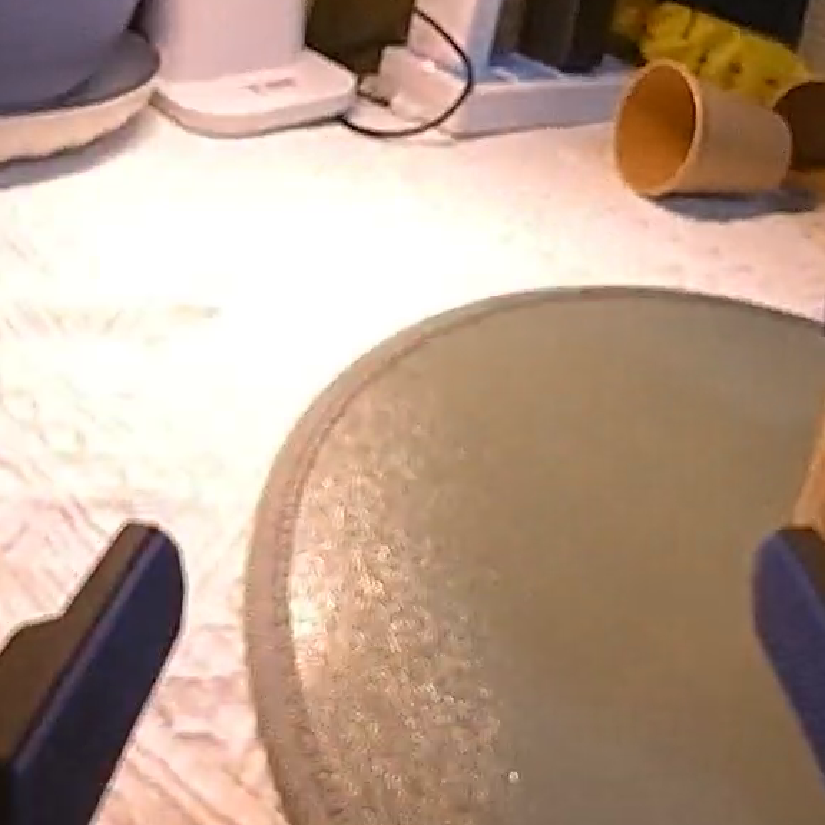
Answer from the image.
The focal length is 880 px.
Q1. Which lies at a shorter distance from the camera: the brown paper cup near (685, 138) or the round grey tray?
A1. It's the round grey tray.

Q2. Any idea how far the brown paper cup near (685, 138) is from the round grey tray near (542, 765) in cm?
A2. 35.2 cm

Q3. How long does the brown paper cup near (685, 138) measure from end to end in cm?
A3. 9.4 cm, roughly.

